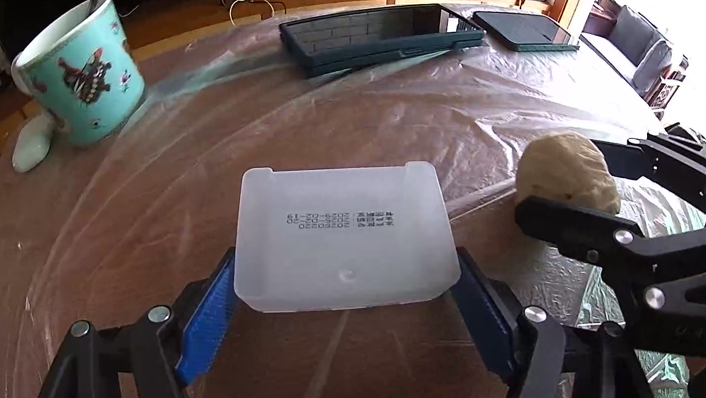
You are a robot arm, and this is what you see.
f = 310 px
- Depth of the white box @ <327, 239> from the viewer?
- 10.7 centimeters
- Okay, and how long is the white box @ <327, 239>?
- 8.0 centimeters
